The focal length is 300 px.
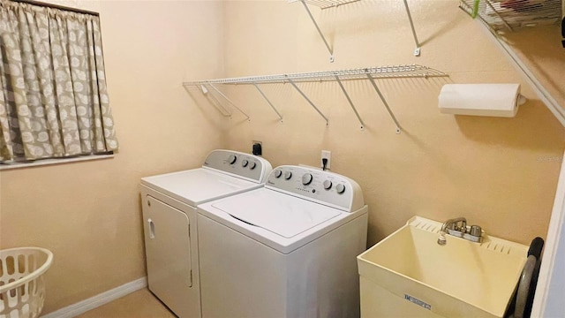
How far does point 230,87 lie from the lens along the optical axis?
263 cm

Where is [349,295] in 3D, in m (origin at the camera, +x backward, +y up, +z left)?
(-1.61, -0.74, -0.36)

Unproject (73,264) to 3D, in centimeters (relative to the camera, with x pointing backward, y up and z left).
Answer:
(-204, -72, 143)

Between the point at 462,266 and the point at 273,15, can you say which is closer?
the point at 462,266

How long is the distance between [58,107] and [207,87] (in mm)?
1077

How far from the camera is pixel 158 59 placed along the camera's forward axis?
225 cm

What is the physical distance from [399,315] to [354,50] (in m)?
1.38

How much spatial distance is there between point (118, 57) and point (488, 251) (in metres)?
2.41

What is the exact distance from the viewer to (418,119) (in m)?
1.55

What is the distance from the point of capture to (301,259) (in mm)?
1283

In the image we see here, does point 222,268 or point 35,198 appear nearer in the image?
point 222,268

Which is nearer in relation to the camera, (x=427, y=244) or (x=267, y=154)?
(x=427, y=244)

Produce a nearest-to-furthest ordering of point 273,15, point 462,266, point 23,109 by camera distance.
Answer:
point 462,266
point 23,109
point 273,15

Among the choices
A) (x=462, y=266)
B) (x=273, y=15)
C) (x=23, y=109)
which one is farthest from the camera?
(x=273, y=15)

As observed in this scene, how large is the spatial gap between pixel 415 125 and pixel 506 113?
0.44 metres

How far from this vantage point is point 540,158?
48.9 inches

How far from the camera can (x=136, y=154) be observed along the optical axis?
2232mm

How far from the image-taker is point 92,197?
2.07m

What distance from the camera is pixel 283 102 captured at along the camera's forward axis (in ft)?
7.25

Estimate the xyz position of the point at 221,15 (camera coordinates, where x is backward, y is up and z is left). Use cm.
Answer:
(-257, 124, 53)

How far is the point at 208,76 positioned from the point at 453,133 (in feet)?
6.36

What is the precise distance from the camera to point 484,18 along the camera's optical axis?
1192 mm

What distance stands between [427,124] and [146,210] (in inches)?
75.8
